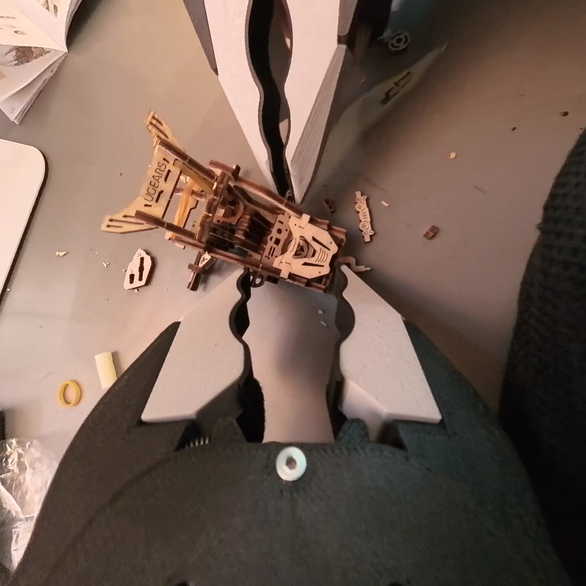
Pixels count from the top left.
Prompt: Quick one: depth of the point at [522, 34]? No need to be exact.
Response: about 0.14 m

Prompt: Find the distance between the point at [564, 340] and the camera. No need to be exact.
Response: about 0.10 m

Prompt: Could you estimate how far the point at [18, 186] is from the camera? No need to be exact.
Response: about 0.23 m

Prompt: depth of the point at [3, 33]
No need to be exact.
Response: about 0.22 m

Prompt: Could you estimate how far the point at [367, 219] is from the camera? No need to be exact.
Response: about 0.15 m

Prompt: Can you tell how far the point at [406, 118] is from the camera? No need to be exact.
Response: about 0.15 m

